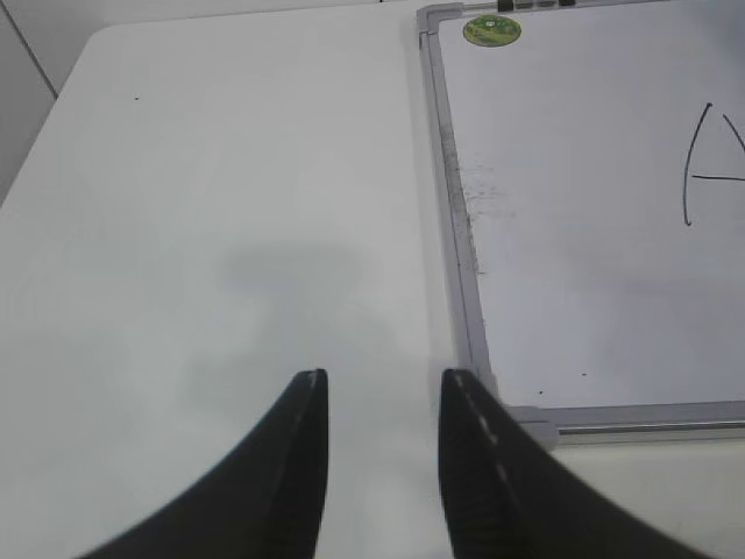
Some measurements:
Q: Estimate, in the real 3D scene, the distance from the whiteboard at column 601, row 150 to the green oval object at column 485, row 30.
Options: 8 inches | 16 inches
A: 8 inches
